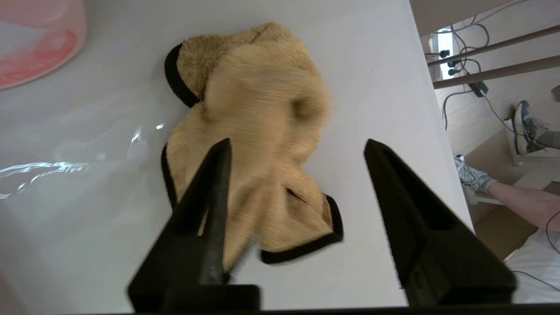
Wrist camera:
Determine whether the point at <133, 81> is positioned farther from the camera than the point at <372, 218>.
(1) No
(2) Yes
(1)
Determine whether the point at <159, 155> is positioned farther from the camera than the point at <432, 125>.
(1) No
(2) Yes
(1)
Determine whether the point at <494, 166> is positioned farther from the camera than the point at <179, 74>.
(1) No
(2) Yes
(2)
